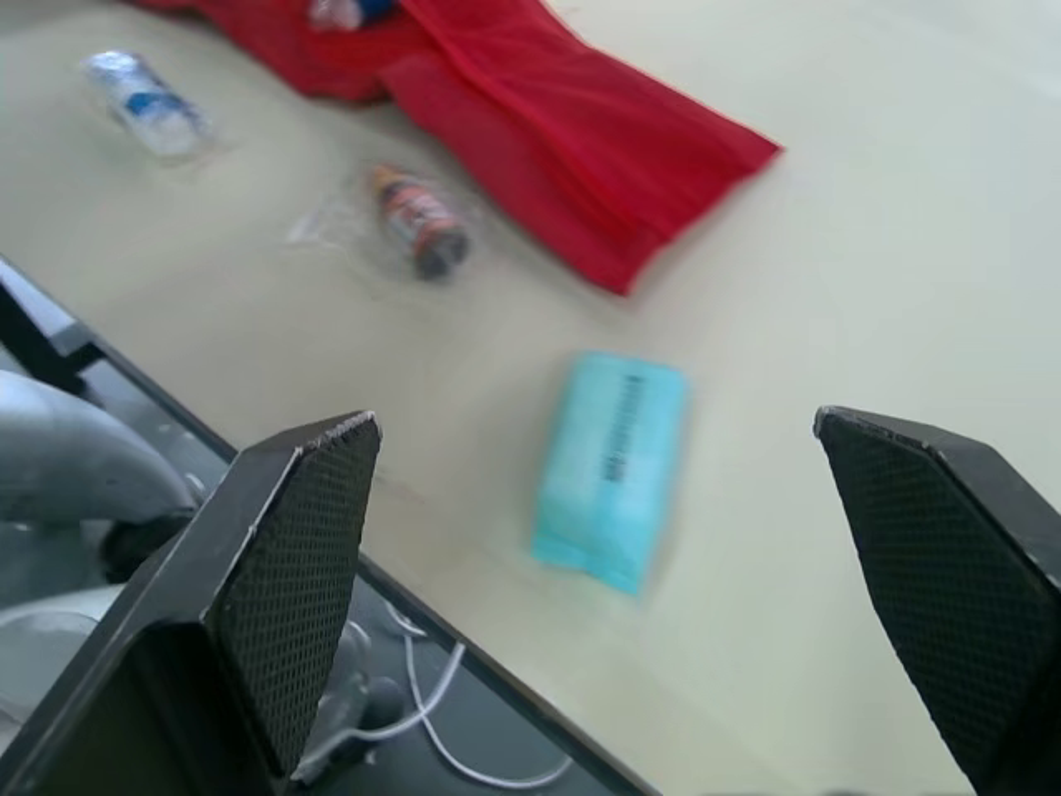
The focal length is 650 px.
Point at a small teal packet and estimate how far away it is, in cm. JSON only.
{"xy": [605, 488], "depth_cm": 22.1}
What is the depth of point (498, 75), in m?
0.368
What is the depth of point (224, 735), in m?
0.061
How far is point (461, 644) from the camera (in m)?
0.209
